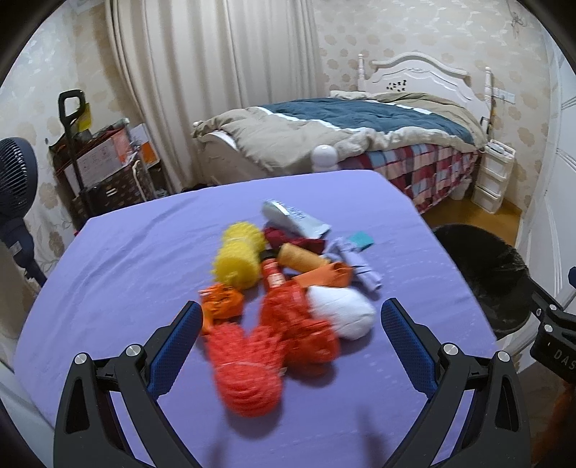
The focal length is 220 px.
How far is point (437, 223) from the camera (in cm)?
124.2
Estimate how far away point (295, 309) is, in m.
0.161
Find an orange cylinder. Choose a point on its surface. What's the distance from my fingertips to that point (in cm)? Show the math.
Where the fingertips would meet: at (290, 299), depth: about 13.1 cm
Orange cylinder: at (299, 257), depth: about 21.6 cm
Ahead = object depth - fingertip depth = 21.6 - 13.1 = 8.5 cm
Right of the fingertips: about 0.9 cm
Down from the fingertips: about -2.0 cm
Straight-line distance = sqrt(ahead^2 + right^2 + down^2) = sqrt(8.5^2 + 0.9^2 + (-2.0)^2) = 8.8 cm
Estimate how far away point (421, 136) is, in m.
0.678
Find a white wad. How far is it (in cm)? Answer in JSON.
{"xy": [337, 313], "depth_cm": 16.4}
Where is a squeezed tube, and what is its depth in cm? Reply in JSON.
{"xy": [293, 217], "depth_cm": 28.1}
